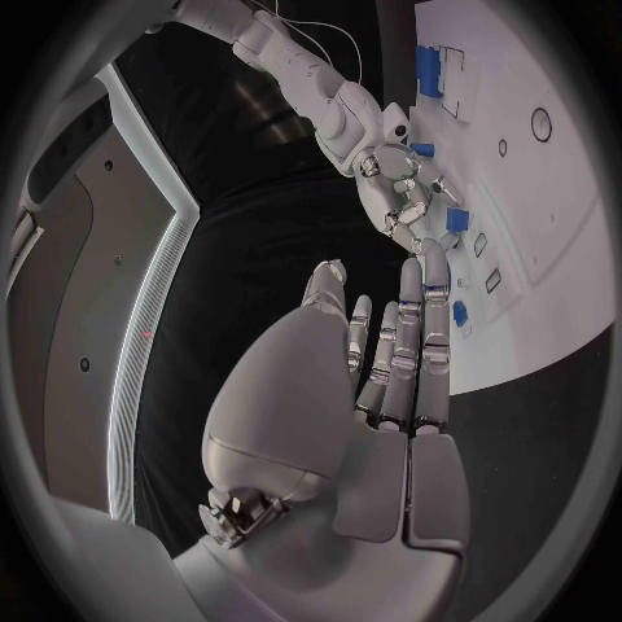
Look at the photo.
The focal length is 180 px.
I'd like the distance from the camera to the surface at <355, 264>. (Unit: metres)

0.722

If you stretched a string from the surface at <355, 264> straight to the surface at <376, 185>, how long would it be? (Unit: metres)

0.549

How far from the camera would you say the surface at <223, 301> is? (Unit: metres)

0.831

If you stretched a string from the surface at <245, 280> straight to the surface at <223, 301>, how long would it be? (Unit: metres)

0.142

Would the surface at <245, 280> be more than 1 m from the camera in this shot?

No

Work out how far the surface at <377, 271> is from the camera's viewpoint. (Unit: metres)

0.685

